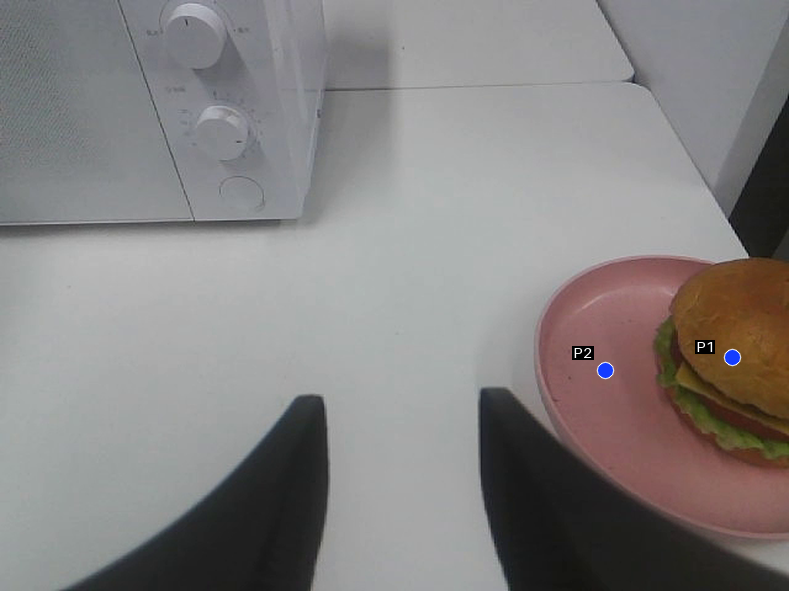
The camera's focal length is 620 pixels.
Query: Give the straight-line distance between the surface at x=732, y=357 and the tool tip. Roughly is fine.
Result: 27 cm
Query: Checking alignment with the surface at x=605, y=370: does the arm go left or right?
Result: right
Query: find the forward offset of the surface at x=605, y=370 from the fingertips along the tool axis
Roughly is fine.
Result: 26 cm
